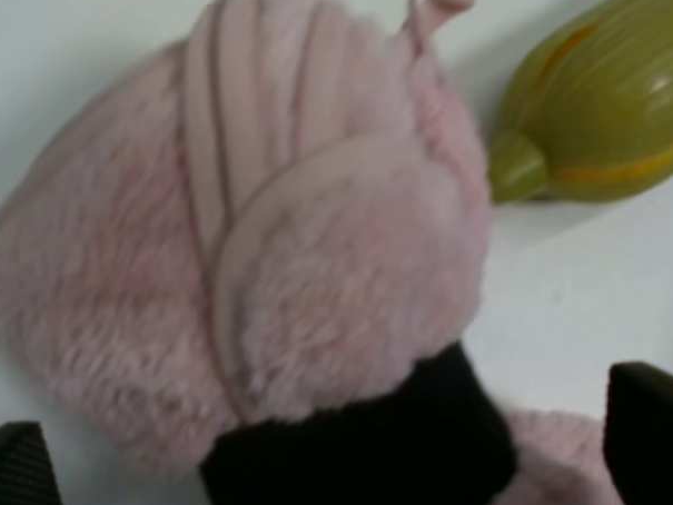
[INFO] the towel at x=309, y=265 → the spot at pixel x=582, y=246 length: 0.11 m
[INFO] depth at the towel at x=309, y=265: 0.10 m
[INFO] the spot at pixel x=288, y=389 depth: 0.11 m
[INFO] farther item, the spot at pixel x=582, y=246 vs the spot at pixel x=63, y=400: the spot at pixel x=582, y=246
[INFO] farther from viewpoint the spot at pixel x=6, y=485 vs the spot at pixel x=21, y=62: the spot at pixel x=21, y=62
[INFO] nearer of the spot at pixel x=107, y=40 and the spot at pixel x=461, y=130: the spot at pixel x=461, y=130
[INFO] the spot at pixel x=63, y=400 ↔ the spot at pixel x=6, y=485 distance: 0.02 m
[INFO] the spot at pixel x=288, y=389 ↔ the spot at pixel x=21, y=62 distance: 0.11 m
